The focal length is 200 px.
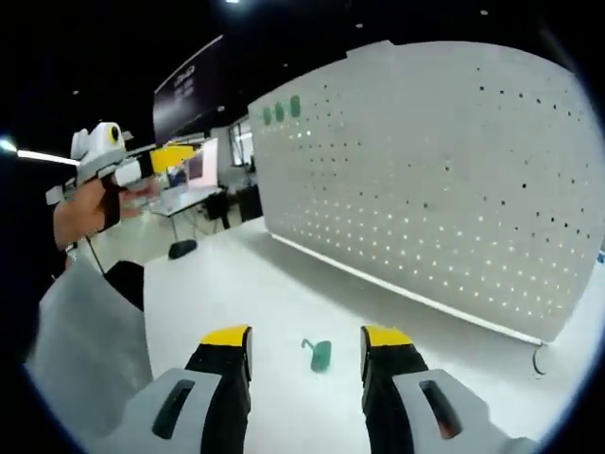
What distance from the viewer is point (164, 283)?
37.4cm

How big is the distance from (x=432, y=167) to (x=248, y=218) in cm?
277.9

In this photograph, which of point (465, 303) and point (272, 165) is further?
point (272, 165)

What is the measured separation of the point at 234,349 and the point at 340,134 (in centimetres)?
29.8

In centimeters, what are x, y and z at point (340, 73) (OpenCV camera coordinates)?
(5.2, -24.0, 22.6)

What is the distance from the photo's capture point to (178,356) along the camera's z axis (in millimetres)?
203

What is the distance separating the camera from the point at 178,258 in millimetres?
485

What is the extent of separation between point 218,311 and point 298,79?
1.416 feet

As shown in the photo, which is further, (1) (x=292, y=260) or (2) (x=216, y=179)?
(2) (x=216, y=179)

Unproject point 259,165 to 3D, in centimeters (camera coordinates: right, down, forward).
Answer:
(-11.8, -17.5, 48.0)

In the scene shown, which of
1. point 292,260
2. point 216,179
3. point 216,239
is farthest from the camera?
point 216,179

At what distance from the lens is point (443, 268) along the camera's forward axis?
0.22 metres

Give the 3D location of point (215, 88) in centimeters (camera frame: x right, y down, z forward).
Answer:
(-32.1, -51.4, 51.5)

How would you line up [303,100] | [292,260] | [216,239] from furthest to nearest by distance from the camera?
[216,239]
[292,260]
[303,100]

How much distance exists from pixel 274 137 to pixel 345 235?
0.845 feet

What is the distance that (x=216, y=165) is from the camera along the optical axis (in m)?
0.74

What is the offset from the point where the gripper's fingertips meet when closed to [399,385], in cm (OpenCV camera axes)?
(2.3, 0.0, -7.7)

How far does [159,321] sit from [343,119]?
460 mm

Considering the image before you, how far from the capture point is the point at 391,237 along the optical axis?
27.6 cm

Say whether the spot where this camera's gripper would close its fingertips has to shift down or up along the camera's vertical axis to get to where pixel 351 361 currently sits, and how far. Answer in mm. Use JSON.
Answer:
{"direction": "down", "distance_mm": 96}

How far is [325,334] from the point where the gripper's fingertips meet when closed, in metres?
0.14

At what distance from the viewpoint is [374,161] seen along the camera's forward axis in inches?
9.95

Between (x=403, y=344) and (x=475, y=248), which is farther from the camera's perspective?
(x=475, y=248)

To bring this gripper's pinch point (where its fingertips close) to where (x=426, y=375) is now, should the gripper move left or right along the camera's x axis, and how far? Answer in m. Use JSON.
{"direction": "right", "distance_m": 0.036}

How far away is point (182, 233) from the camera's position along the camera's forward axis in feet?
9.36

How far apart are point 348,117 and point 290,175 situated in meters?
0.18

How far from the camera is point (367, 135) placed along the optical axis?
0.24m
